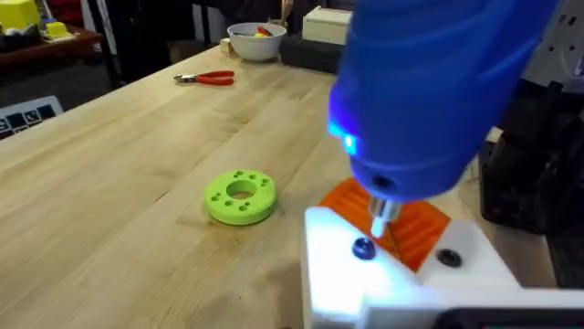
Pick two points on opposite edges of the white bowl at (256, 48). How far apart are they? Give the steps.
True size ~ 12.3 cm
Edge pixels: (231, 42), (280, 42)
Size in pixels = 280 - 231 = 49 px
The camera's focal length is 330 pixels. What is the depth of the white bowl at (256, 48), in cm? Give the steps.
Depth = focal length * true size / size in pixels = 330 * 12.3 / 49 = 82.8 cm
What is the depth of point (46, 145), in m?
0.515
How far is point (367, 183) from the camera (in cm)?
9.8
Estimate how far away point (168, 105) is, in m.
0.645
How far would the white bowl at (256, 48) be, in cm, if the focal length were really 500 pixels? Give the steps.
Depth = focal length * true size / size in pixels = 500 * 12.3 / 49 = 125.5 cm
